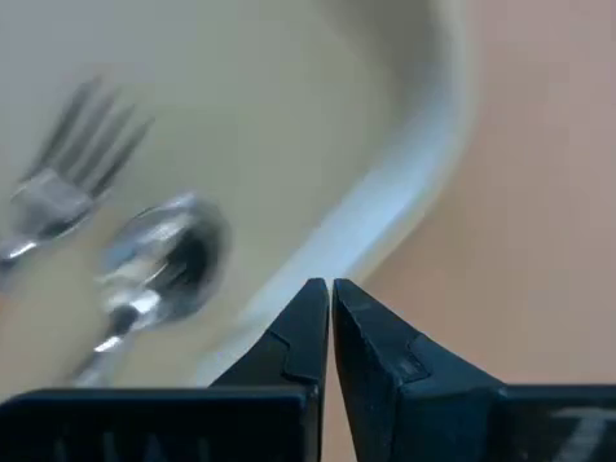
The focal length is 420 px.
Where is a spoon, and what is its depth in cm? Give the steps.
Location: (163, 259)
Endpoints: (106, 249), (166, 322)
Span in pixels = √((166 − 106)² + (322 − 249)²) = 94 px
True span ≈ 3.9 cm
Depth = focal length × true span / span in pixels = 420 × 3.9 / 94 = 17.4 cm
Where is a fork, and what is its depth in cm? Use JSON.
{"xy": [65, 183], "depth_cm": 16.3}
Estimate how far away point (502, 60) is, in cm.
17.5
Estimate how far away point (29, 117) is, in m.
0.155
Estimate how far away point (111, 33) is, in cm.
14.9
